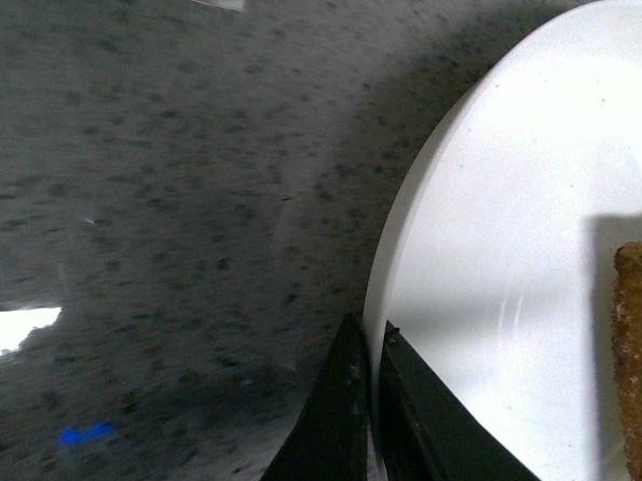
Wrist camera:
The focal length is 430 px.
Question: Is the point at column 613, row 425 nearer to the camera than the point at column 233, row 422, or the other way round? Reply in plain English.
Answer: In the depth comparison of the point at column 233, row 422 and the point at column 613, row 425, the closer one is the point at column 233, row 422.

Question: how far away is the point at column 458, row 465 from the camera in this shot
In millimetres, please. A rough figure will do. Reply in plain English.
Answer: Relative to the camera, the point at column 458, row 465 sits at a depth of 59 mm.

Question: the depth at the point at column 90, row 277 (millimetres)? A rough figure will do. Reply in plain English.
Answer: The camera is separated from the point at column 90, row 277 by 83 mm.

